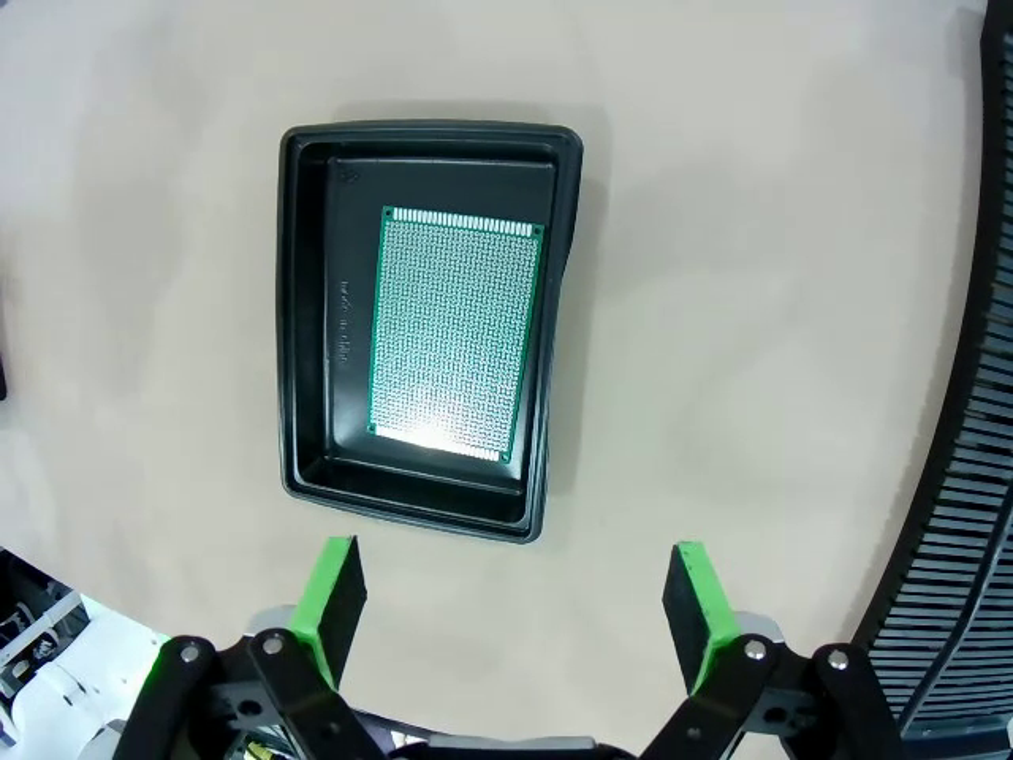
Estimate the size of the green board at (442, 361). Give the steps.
Actual span ≈ 11.9 cm
Opposite edges: (430, 446), (463, 216)
Span in the image = √((463 − 430)² + (446 − 216)²) = 232 px
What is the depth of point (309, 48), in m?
0.25
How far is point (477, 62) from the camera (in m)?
0.23
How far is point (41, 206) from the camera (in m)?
0.32
